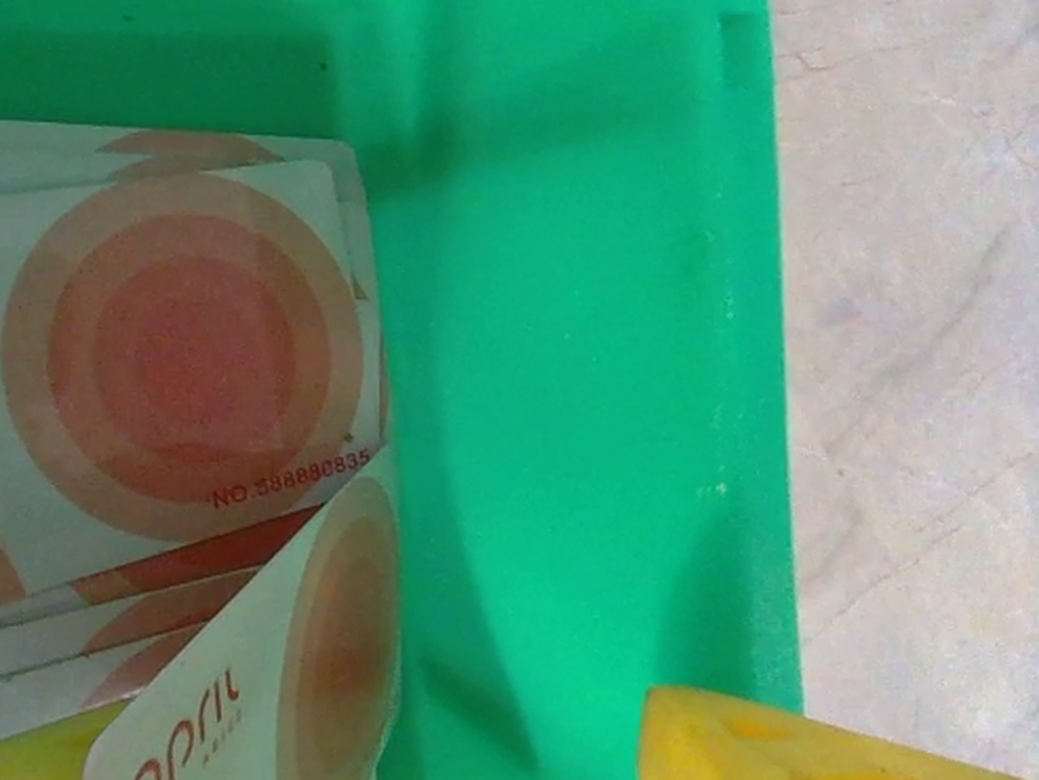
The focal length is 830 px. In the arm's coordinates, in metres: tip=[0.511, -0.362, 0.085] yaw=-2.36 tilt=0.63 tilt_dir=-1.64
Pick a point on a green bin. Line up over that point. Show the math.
Green bin: at (591, 332)
Spot straight below the gripper: (331, 665)
Gap right in the picture ≈ 0.024 m
Gap up in the picture ≈ 0.044 m
Picture right, in the arm's axes = (cos(yaw), sin(yaw)) = (cos(-2.36), sin(-2.36)) = (-0.710, -0.704)
Picture up, in the arm's axes = (-sin(yaw), cos(yaw)) = (0.704, -0.710)
Move = gap right × picture right + gap up × picture up = 0.024 × (-0.710, -0.704) + 0.044 × (0.704, -0.710) = (0.014, -0.048) m
Goal = tip + move = (0.511, -0.362) + (0.014, -0.048) = (0.525, -0.410) m
Distance to move = √(0.014² + (-0.048)²) = 0.050 m
Already lined up (within 0.02 m)? 0.050 ≥ 0.02, so no
